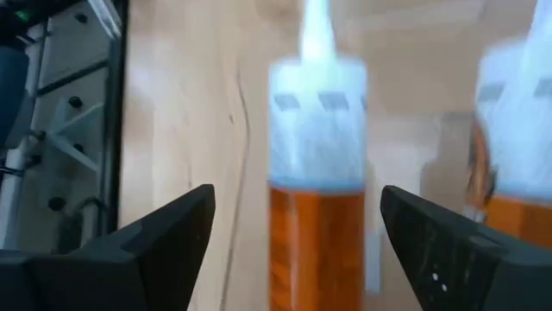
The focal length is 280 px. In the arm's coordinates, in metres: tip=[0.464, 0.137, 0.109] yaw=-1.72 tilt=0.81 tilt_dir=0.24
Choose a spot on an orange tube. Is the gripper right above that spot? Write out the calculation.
Orange tube: at (316, 207)
Going straight down, the gripper lands at: (304, 204)
Gap right in the picture ≈ 0.004 m
Gap up in the picture ≈ -0.001 m
Picture right, in the arm's axes = (cos(yaw), sin(yaw)) = (cos(-1.72), sin(-1.72)) = (-0.149, -0.989)
Picture up, in the arm's axes = (-sin(yaw), cos(yaw)) = (0.989, -0.149)
Move = gap right × picture right + gap up × picture up = 0.004 × (-0.149, -0.989) + (-0.001) × (0.989, -0.149) = (-0.002, -0.004) m
Goal = tip + move = (0.464, 0.137) + (-0.002, -0.004) = (0.462, 0.133) m
Length of the move = √((-0.002)² + (-0.004)²) = 0.004 m
Lined up (within 0.02 m)? 0.004 < 0.02, so yes
